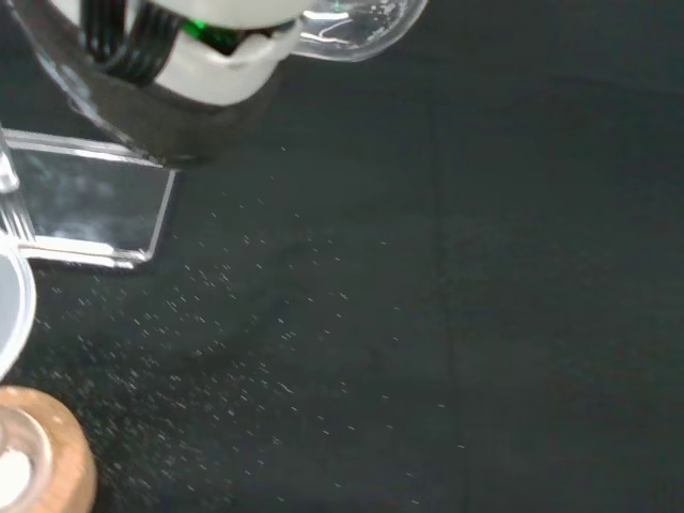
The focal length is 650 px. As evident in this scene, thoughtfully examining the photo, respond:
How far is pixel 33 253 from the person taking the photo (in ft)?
1.34

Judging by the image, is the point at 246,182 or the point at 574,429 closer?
the point at 574,429

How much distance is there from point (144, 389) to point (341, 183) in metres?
0.21

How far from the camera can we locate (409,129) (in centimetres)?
53.8

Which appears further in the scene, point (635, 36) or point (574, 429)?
point (635, 36)

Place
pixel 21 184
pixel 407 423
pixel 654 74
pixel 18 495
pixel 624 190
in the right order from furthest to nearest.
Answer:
1. pixel 654 74
2. pixel 624 190
3. pixel 21 184
4. pixel 407 423
5. pixel 18 495

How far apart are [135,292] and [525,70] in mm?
415

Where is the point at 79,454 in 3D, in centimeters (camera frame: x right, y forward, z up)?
(-12.3, 30.4, -9.1)

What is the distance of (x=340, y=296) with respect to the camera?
1.378ft

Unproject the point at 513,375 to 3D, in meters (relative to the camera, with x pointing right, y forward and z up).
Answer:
(0.103, 0.402, -0.073)

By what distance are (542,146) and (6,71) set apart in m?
0.43

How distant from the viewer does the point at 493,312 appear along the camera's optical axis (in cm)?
42.9

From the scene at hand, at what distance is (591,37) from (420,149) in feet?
0.88

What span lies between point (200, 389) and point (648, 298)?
12.15 inches

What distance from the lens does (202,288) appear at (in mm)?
410

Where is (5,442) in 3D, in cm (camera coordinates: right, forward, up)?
(-14.9, 28.9, -8.2)

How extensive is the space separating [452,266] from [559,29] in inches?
13.69

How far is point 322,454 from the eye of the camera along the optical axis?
353 mm

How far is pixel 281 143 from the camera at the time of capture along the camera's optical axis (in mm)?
505

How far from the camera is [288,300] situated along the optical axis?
0.41 metres

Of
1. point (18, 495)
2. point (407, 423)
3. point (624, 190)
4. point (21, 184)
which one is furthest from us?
point (624, 190)

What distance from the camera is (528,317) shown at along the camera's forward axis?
16.99 inches

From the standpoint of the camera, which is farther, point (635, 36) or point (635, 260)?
point (635, 36)
